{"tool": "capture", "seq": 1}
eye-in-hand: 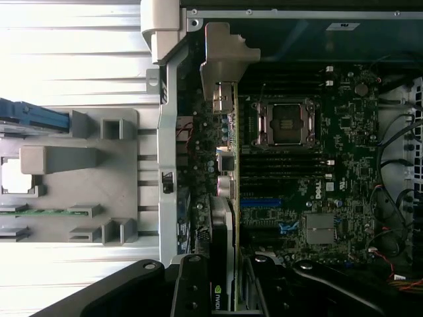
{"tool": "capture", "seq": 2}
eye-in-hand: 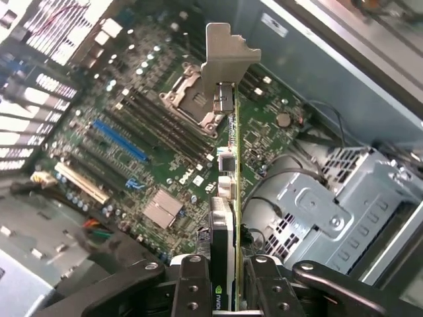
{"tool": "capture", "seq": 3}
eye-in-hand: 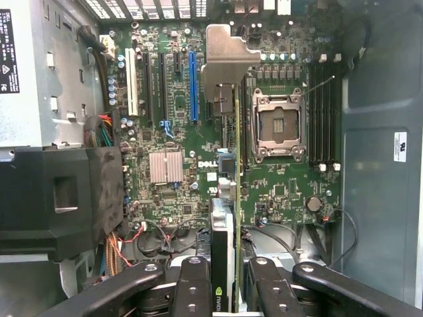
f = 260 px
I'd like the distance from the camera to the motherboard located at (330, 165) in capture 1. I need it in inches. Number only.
15.0

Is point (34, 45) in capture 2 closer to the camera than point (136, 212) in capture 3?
yes

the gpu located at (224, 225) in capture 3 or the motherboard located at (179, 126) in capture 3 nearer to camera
gpu

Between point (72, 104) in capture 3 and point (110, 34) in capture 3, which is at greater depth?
point (110, 34) in capture 3

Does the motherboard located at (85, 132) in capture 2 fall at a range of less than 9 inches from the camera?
no

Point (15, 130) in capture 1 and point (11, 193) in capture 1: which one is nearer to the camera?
point (15, 130) in capture 1

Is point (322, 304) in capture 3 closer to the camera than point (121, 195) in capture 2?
yes

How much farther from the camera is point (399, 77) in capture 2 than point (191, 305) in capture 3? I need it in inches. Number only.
13.2

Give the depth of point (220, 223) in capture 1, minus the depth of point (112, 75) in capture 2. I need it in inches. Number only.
-9.2

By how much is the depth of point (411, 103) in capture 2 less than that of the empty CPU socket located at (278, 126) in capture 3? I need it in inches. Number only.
5.0

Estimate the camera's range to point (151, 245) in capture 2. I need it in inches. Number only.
15.0

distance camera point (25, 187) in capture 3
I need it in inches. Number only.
8.4

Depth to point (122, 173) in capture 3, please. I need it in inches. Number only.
13.2

